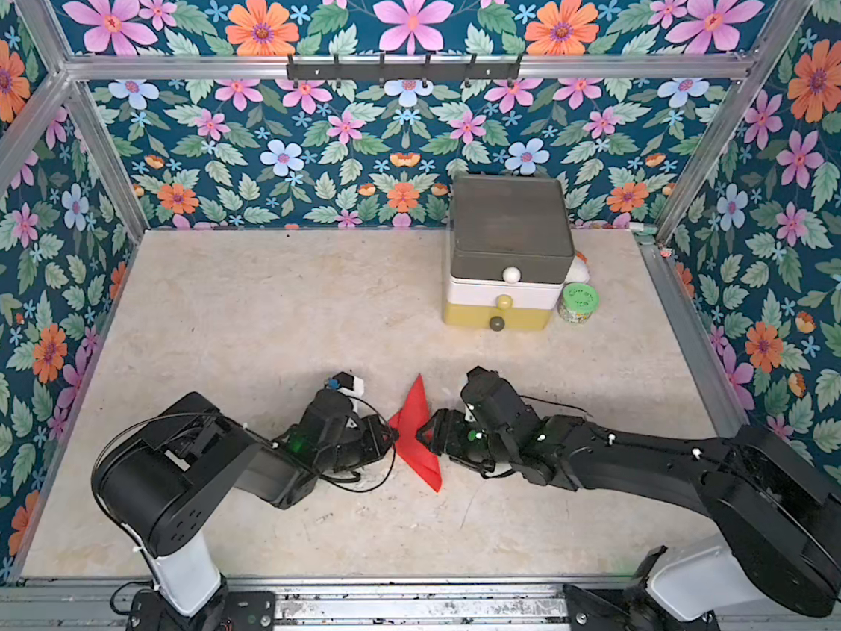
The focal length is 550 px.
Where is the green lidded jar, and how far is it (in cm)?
(578, 302), 104.5 cm
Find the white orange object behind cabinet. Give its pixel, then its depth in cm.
(580, 270), 109.5 cm
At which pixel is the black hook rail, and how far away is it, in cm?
(336, 70), 94.6 cm
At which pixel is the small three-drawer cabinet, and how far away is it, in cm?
(510, 247), 91.8 cm
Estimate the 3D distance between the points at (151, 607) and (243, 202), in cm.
77.1
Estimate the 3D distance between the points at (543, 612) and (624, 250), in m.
0.748
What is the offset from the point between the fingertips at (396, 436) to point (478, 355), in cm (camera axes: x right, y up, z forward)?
15.9, 12.3, 10.5
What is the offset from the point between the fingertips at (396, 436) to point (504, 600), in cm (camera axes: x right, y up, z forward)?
14.7, -19.0, -14.9
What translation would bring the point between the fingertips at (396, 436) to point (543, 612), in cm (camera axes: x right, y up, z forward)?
19.9, -20.0, -16.0
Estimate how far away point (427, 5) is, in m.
0.880
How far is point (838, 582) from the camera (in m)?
0.432
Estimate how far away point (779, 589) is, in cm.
45.5
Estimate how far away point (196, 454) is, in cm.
54.3
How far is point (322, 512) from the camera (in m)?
0.849
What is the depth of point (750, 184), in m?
0.992
